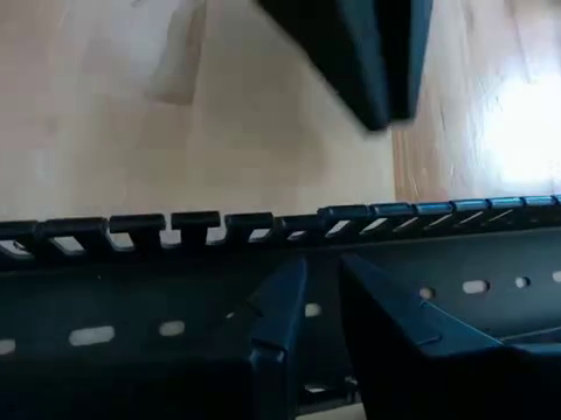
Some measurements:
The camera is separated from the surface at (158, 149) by 14.6 cm.
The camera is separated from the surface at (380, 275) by 8.8 cm.
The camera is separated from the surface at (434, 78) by 18.8 cm.
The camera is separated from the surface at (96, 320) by 12.0 cm.
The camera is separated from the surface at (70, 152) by 14.0 cm.
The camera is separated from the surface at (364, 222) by 12.2 cm.
